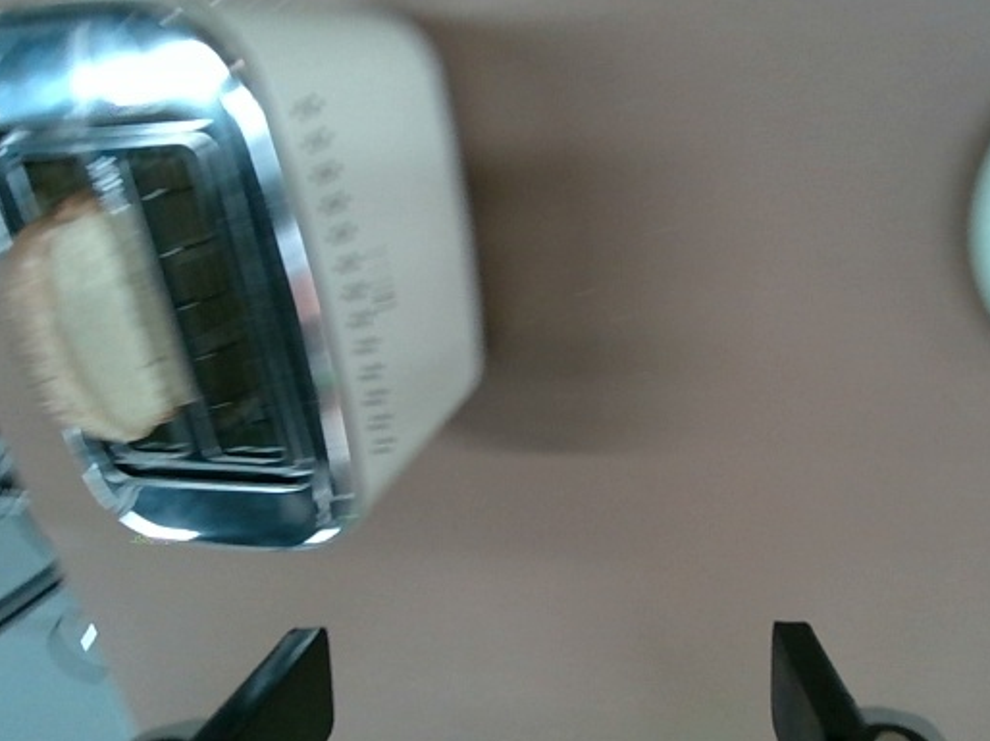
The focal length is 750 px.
I need to know whether the bread slice is less than 0.32 metres from the hand's fingertips. yep
What offset, measured in the gripper's frame, separates the fingertips from the toaster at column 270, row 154? A rough figure will do. left by 0.12 metres, then up by 0.13 metres, then forward by 0.13 metres
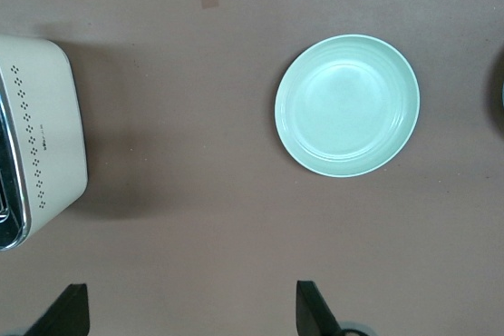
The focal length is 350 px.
I need to know whether the toaster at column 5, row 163 is less than 0.1 metres from the hand's fingertips. nope
What offset, measured in the gripper's frame, separates the fingertips from the pale mint-green plate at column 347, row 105? A rough figure will do. right by 0.20 metres, then up by 0.11 metres, then forward by 0.35 metres
